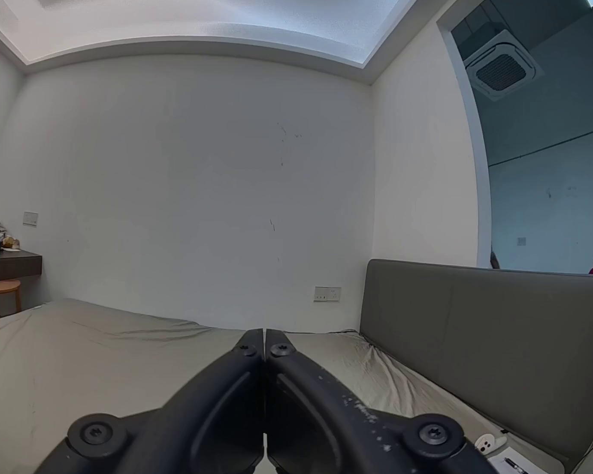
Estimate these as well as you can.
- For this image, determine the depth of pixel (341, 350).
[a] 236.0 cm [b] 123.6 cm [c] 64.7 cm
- b
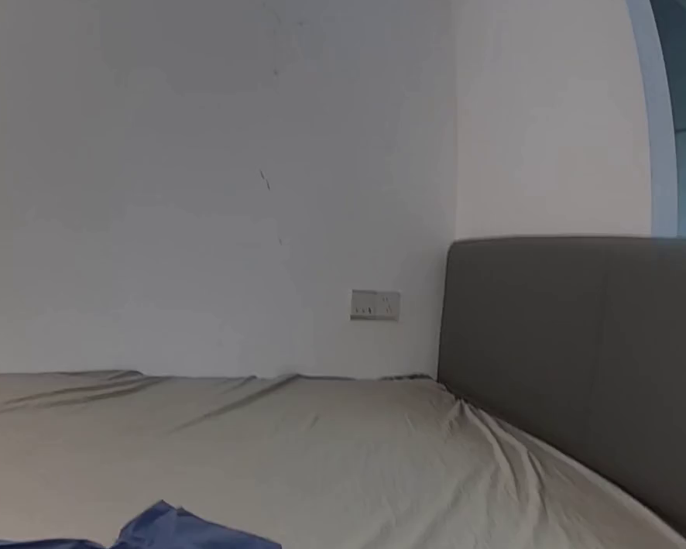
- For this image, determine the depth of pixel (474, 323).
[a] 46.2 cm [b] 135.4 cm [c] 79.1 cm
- b
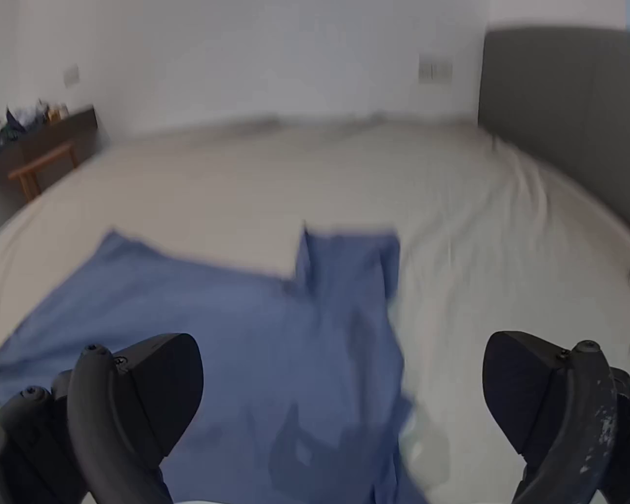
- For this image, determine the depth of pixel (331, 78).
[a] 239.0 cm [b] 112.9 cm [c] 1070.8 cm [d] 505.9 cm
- b
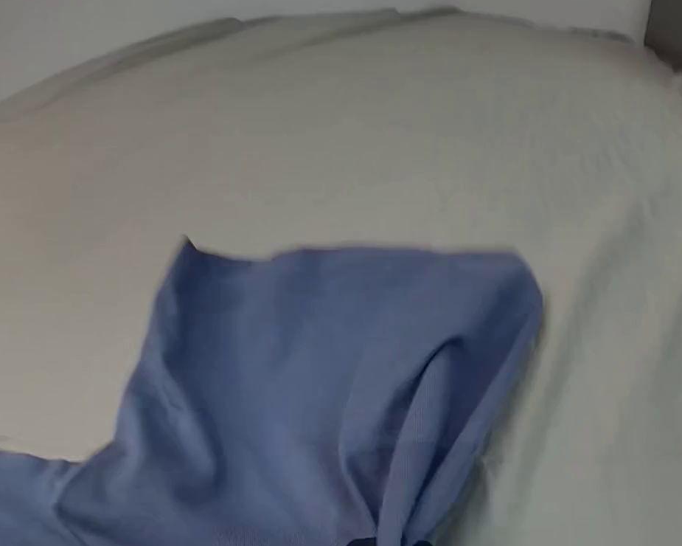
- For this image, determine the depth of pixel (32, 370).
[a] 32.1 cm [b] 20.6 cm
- b
